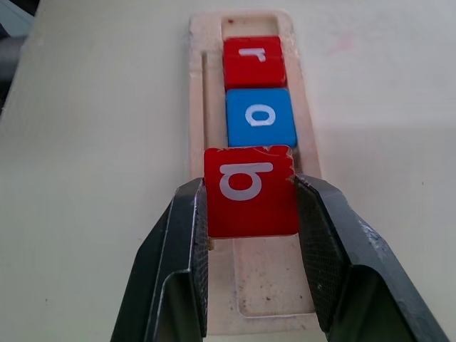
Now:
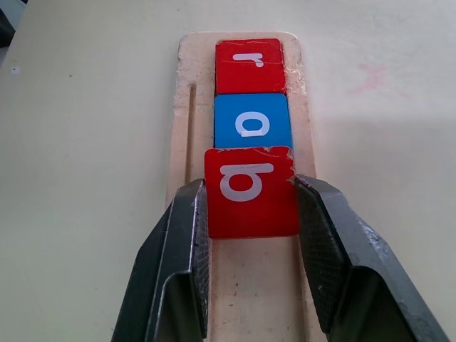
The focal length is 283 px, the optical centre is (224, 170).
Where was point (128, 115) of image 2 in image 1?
[147, 79]
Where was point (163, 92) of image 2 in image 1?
[177, 60]
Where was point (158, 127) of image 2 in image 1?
[175, 88]
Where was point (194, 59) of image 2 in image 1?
[204, 32]
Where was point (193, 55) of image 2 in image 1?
[202, 29]
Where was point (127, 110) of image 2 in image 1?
[146, 75]
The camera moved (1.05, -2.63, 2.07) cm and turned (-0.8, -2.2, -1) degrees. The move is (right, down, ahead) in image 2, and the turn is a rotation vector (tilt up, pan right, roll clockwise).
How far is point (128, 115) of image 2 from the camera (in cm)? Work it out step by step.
Same point in image 1: (147, 79)
Lens distortion: small
Corrected for the turn = (147, 79) rotated by (0.8, 2.2, 1) degrees = (160, 74)
Parallax in y = 74 - 115 = -41 px
Pixels from centre = 74 - 170 = -96 px
Depth = (focal length * move down - pixels from centre * move ahead) / parallax = (283 * (-2.63) - (-96) * 2.07) / (-41) = (-744.29 - (-198.72)) / (-41) = -545.57 / (-41) = 13.3 cm
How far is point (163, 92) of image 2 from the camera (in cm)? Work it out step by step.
Same point in image 1: (177, 60)
Lens distortion: small
Corrected for the turn = (177, 60) rotated by (0.8, 2.2, 1) degrees = (190, 55)
Parallax in y = 55 - 92 = -37 px
Pixels from centre = 55 - 170 = -115 px
Depth = (focal length * move down - pixels from centre * move ahead) / parallax = (283 * (-2.63) - (-115) * 2.07) / (-37) = (-744.29 - (-238.05)) / (-37) = -506.24 / (-37) = 13.7 cm
